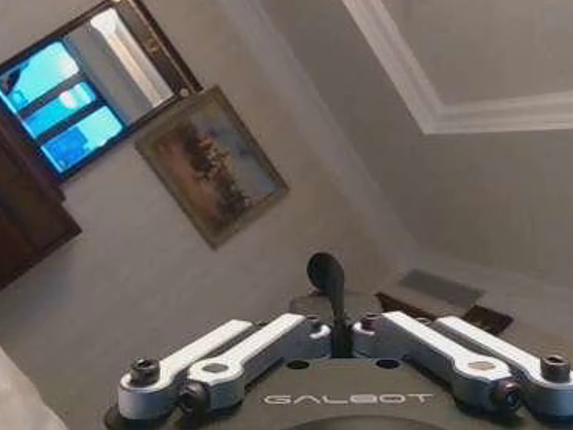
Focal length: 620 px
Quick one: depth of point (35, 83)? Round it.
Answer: Relative to the camera, point (35, 83) sits at a depth of 3.3 m.
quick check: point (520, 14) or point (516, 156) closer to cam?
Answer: Depth-wise, of point (520, 14) and point (516, 156), the nearer is point (520, 14).
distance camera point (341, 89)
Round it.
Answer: Along the camera's viewing axis, point (341, 89) is 3.6 m out.
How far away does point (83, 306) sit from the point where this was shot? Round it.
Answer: Measured from the camera, point (83, 306) is 3.6 m away.
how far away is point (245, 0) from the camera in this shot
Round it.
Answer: Relative to the camera, point (245, 0) sits at a depth of 3.7 m.
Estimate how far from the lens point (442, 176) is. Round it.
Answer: Point (442, 176) lies at roughly 3.3 m from the camera.
